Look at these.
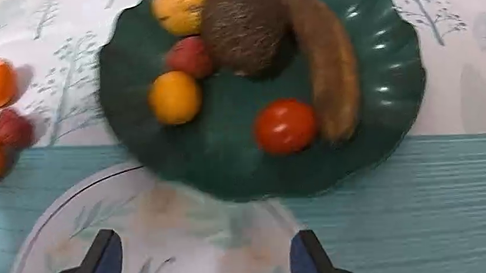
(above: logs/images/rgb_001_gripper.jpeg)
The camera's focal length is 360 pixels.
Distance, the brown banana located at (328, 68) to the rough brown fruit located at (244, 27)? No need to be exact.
6 centimeters.

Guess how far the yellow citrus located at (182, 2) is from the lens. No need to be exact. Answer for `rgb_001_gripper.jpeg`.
25 centimeters.

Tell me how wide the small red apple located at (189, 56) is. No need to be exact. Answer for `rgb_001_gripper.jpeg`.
3 centimeters.

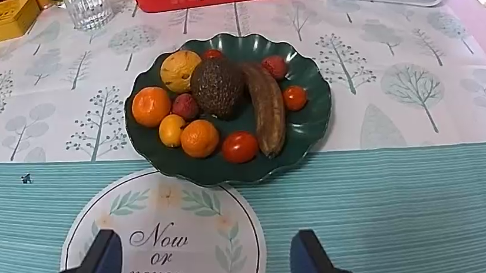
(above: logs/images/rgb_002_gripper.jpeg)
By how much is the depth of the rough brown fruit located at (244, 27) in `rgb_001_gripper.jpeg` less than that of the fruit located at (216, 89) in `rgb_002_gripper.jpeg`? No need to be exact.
17 centimeters.

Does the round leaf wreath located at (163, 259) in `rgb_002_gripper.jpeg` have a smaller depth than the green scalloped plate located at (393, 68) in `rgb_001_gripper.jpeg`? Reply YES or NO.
NO.

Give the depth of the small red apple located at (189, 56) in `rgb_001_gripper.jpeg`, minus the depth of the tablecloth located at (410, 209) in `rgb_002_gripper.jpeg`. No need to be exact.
-8 centimeters.

